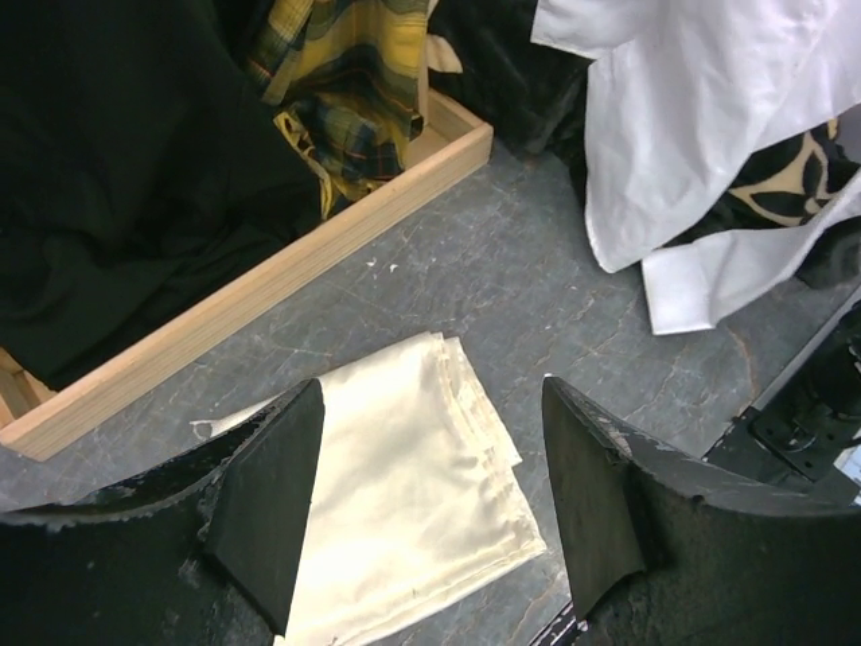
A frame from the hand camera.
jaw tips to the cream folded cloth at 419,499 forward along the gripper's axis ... 8.8 centimeters
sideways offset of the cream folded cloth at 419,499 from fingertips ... 1.4 centimeters to the left
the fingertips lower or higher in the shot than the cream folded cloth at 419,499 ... higher
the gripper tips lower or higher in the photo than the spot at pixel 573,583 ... higher
